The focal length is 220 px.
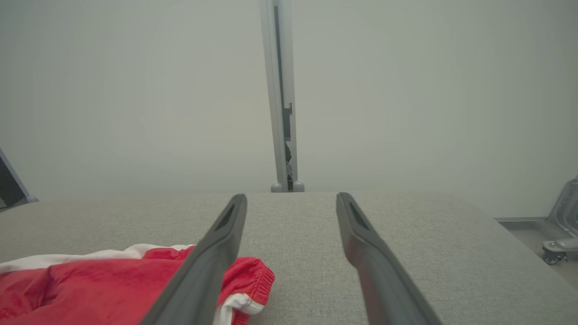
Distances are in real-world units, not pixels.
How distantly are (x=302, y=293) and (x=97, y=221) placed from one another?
39.8 centimetres

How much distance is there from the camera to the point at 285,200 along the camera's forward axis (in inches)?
17.30

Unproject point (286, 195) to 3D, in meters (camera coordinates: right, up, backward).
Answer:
(-0.004, -0.031, -0.464)

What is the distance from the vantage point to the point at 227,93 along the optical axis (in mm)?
640

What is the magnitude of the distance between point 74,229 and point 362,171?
72.3 cm

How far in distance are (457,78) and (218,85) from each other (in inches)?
25.98

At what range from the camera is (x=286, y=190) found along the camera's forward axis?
788 mm

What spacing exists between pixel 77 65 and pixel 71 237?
1.821ft

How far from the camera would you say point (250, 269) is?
0.206 metres

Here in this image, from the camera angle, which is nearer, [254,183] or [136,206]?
[136,206]

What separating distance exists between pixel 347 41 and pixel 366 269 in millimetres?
643

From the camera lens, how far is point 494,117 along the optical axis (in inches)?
24.69

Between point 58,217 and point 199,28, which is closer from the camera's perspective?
point 58,217

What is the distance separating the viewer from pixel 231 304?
183 millimetres

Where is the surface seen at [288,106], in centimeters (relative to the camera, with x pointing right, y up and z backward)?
(0.0, 22.0, -65.8)

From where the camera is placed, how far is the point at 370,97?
24.68 inches

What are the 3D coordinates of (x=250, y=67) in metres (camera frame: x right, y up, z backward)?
(-0.103, 0.311, -0.606)

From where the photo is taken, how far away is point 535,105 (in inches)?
23.66

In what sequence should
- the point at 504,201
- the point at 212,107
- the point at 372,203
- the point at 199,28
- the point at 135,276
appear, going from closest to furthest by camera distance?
the point at 135,276, the point at 372,203, the point at 199,28, the point at 212,107, the point at 504,201

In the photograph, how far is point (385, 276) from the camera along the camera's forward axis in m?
0.064

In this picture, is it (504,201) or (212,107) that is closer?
(212,107)

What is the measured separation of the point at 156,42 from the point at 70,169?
558mm

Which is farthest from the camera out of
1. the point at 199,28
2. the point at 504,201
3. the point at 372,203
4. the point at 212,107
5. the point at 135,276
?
the point at 504,201
